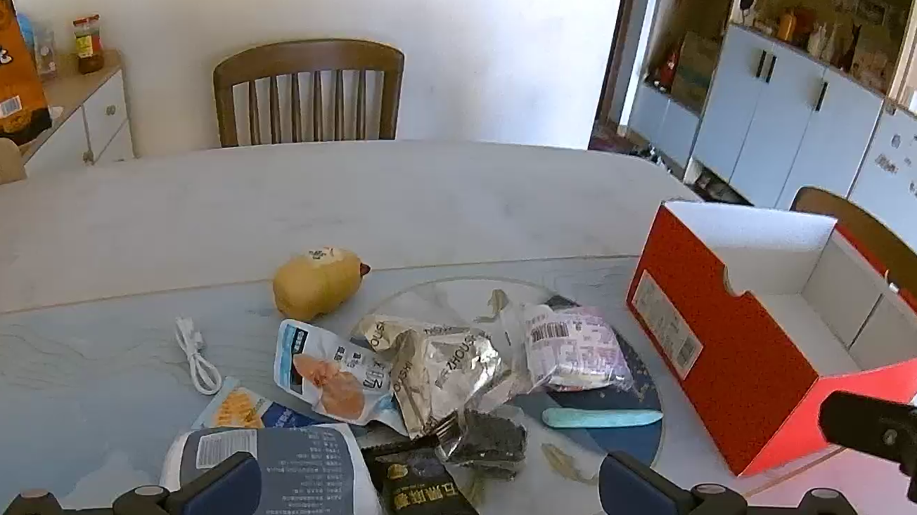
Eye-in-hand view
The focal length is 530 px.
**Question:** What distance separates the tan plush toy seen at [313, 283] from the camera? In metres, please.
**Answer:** 0.392

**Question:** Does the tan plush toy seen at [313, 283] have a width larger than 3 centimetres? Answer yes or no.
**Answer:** Yes.

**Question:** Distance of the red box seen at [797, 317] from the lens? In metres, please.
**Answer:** 0.494

